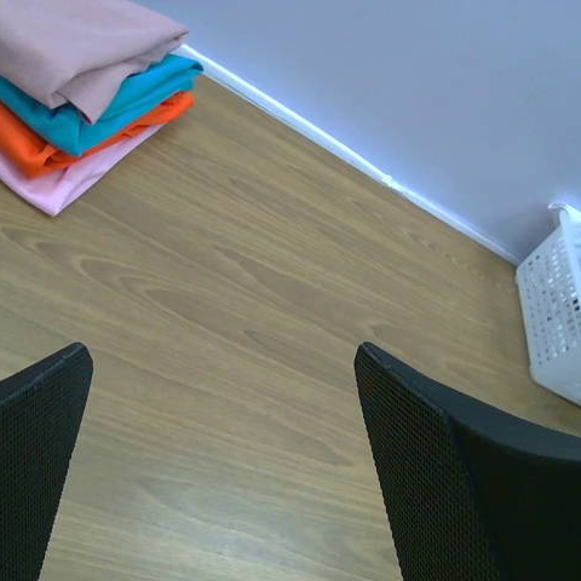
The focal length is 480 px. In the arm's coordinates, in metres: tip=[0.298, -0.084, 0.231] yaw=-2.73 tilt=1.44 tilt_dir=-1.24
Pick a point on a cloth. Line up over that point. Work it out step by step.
Cloth: pixel (50, 193)
Spot straight below the gripper: (77, 473)
Gap right in the image ≈ -0.060 m
Gap up in the image ≈ 0.205 m
Image right, in the arm's axes = (cos(yaw), sin(yaw)) = (cos(-2.73), sin(-2.73)) = (-0.916, -0.400)
Image up, in the arm's axes = (-sin(yaw), cos(yaw)) = (0.400, -0.916)
Move = gap right · image right + gap up · image up = -0.060 · (-0.916, -0.400) + 0.205 · (0.400, -0.916) = (0.137, -0.164) m
Target = tip + move = (0.298, -0.084) + (0.137, -0.164) = (0.435, -0.248) m
Distance to move = √(0.137² + (-0.164)²) = 0.214 m
Already lined up (within 0.02 m)? 0.214 ≥ 0.02, so no
